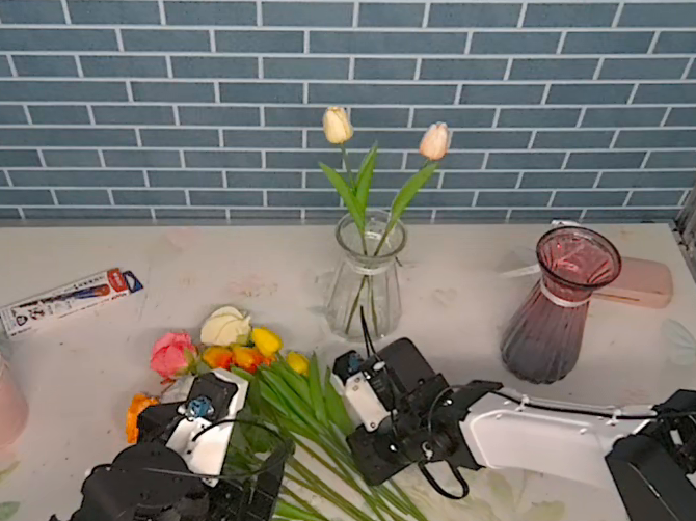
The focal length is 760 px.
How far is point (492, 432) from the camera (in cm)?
66.2
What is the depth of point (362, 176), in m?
0.978
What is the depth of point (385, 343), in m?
1.087
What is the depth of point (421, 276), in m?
1.161
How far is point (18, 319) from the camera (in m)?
1.092
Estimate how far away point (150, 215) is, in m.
1.272
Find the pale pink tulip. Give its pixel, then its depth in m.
(434, 144), 0.935 m
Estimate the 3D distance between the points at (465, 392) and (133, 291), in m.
0.585
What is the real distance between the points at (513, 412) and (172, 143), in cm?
69.9
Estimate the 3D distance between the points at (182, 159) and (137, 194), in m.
0.107
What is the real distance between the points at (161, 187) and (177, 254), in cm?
11.1
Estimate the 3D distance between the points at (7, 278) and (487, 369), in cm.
73.0
